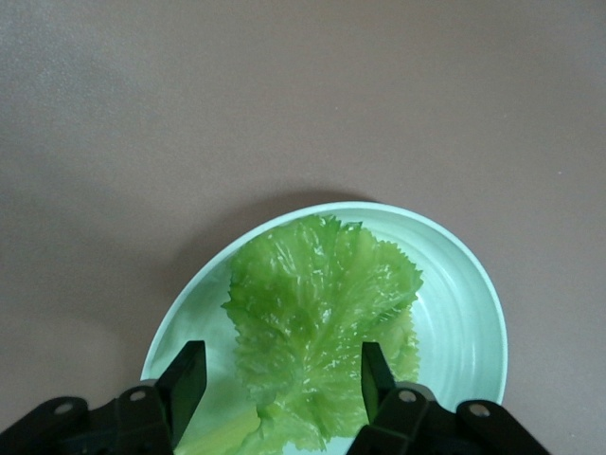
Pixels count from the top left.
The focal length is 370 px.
Compute the norm of the vector from the lettuce at (322,313) to the mint plate at (464,313). In millimetres, please. 97
Compute the norm of the vector from the spot at (153,358) to the spot at (194,321). In millimetres, please. 25
Compute the norm of the vector from the spot at (542,28) to the spot at (375,211). In millimetres, please. 159
Compute the norm of the vector from the spot at (294,206) to the spot at (410,144). In millimetres, please. 73
Of the lettuce at (322,313) and the mint plate at (464,313), is the latter farther from the camera? yep
Find the depth of the spot at (294,206). In millimetres, please. 189
Judging by depth only, is the spot at (194,321) nearer to the viewer than the spot at (410,144)? yep
Compute the depth of the spot at (542,28) in camera coordinates. In millimetres, please. 215
